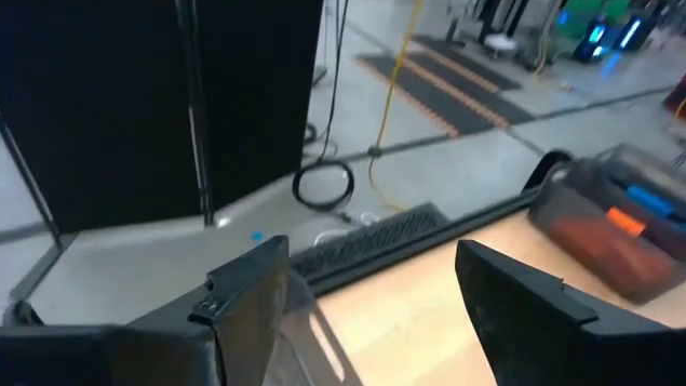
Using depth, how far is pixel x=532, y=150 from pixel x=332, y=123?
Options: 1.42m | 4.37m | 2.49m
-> 1.42m
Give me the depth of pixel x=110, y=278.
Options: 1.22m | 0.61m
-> 1.22m
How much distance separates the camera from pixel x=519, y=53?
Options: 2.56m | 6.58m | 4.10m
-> 4.10m
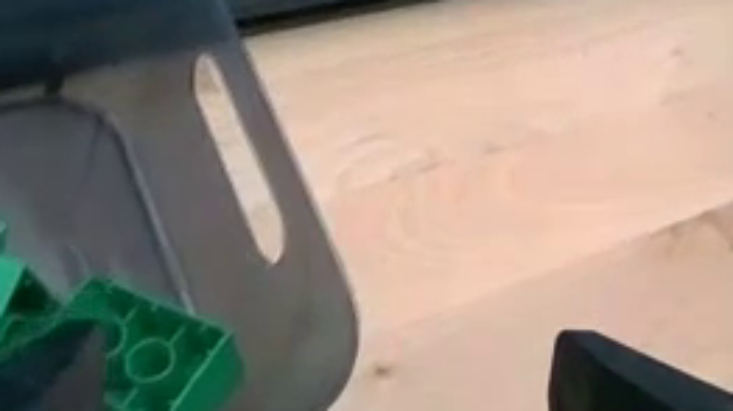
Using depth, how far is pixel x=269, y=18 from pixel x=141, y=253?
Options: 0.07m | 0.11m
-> 0.11m
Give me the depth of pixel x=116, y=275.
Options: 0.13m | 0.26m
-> 0.26m
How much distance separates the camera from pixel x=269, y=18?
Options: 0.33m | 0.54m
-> 0.33m
